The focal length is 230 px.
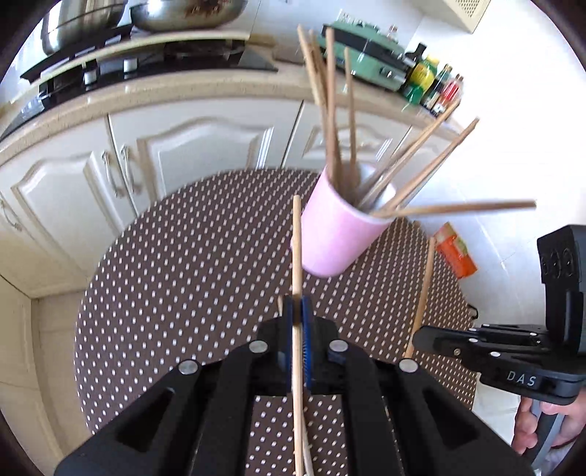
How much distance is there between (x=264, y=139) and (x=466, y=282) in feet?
3.517

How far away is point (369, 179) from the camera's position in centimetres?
22.1

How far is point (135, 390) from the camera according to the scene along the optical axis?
13.7cm

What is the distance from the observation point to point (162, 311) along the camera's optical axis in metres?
0.189

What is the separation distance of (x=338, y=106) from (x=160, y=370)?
1.889ft

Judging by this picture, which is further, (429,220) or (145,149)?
(429,220)

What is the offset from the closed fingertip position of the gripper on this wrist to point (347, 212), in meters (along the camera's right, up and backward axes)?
(0.042, 0.061, -0.048)

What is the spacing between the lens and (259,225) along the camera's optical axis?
278mm

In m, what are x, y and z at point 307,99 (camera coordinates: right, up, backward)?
(0.026, 0.309, -0.408)

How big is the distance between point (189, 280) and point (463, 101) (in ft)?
3.897

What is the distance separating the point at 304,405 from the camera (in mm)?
179

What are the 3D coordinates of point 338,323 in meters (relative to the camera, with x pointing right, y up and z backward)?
(0.048, -0.088, -0.237)

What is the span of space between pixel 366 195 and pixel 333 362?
189 millimetres

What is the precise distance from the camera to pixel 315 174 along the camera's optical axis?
0.362m

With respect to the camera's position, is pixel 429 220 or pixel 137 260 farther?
pixel 429 220

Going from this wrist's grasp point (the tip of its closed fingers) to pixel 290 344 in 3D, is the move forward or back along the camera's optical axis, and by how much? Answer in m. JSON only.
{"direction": "back", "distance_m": 0.049}

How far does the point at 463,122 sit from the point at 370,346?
3.459ft

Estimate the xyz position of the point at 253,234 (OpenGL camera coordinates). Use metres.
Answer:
(-0.049, 0.012, -0.267)

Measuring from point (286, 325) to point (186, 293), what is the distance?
15.7 centimetres

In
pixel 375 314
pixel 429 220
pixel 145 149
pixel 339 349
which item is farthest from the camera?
pixel 429 220

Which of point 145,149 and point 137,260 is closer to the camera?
point 137,260

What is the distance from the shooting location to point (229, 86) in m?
0.323

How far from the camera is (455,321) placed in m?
0.288

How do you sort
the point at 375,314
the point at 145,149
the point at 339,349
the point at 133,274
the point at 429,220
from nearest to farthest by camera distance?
the point at 339,349
the point at 133,274
the point at 375,314
the point at 145,149
the point at 429,220

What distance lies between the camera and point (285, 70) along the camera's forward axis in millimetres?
416

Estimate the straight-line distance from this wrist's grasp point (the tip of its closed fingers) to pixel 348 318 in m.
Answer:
0.138

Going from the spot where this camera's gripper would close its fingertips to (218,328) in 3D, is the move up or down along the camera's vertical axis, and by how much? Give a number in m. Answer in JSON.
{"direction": "down", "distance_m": 0.046}
